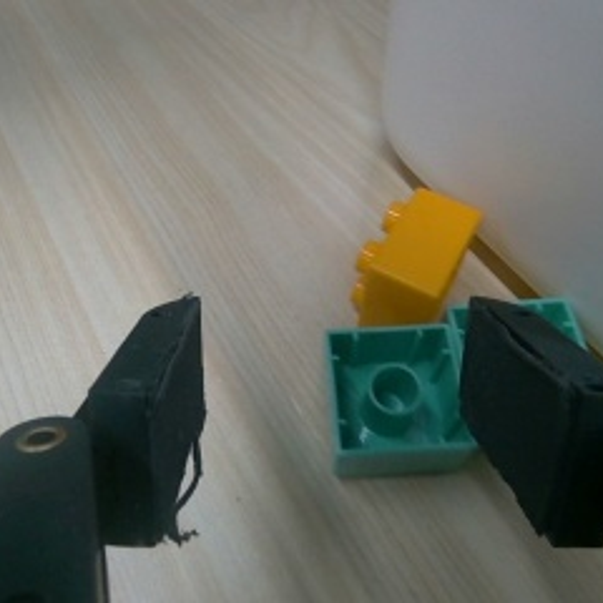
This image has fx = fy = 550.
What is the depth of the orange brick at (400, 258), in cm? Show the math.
True span ≈ 2.5 cm
Opposite edges: (366, 244), (454, 282)
Span in the image = sqrt((454 - 366)^2 + (282 - 244)^2) = 96 px
Depth = focal length * true span / span in the image = 550 * 2.5 / 96 = 14.3 cm
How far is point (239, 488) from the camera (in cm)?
13.8
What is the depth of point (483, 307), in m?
0.091
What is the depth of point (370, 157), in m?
0.200
